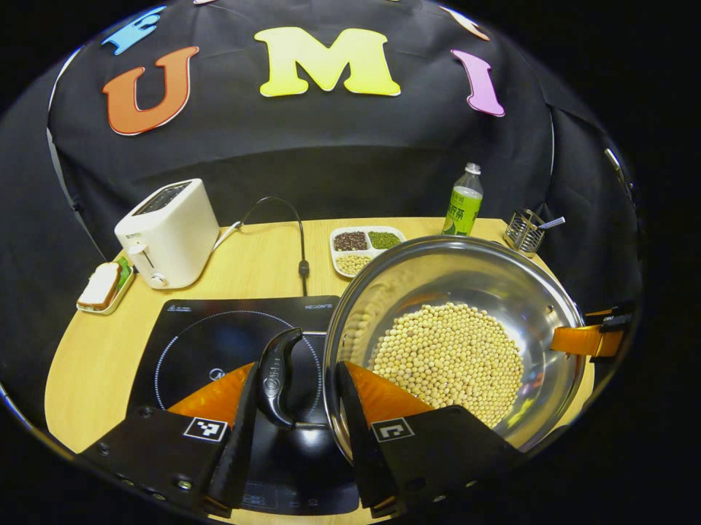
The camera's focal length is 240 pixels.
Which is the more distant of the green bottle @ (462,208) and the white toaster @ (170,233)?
The green bottle.
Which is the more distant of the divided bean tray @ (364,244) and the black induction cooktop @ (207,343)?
The divided bean tray.
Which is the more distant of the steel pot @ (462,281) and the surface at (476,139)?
The surface at (476,139).
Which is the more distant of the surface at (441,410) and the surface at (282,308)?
The surface at (282,308).
